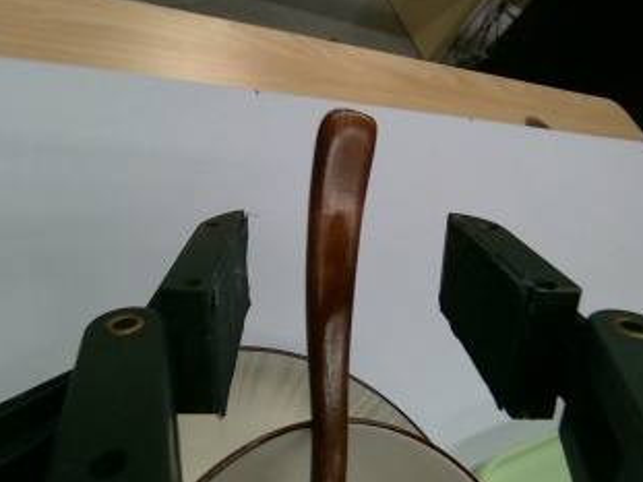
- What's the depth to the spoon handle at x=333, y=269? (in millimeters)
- 109 millimeters
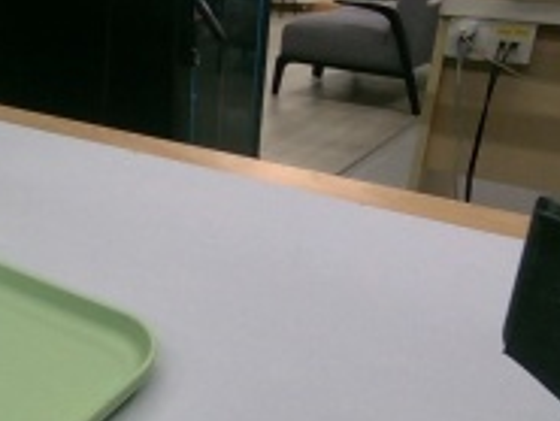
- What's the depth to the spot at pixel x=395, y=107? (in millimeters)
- 3454 millimeters
